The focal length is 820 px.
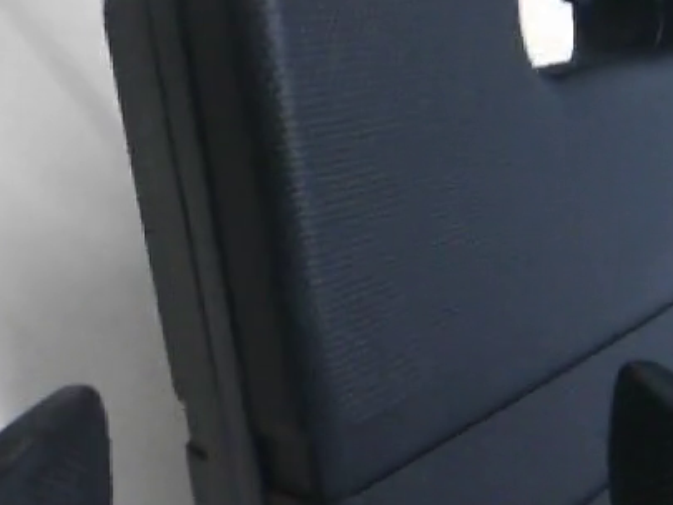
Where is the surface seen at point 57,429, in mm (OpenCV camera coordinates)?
(-35, 22, 102)

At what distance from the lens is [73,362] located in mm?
257

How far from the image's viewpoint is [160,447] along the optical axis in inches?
10.12

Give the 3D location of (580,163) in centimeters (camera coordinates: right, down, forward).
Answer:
(5.9, -2.1, 19.8)

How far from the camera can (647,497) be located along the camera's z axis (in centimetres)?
10.9

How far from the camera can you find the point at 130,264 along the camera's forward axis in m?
0.28

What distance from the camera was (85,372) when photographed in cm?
25.8

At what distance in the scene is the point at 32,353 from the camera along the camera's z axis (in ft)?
0.83

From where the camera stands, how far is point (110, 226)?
0.29m

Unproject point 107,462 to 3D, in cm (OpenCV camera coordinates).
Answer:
(-3.3, 3.1, 11.9)

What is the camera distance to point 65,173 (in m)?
0.29

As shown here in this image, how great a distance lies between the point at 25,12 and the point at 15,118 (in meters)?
0.05

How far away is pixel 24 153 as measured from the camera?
28.4cm
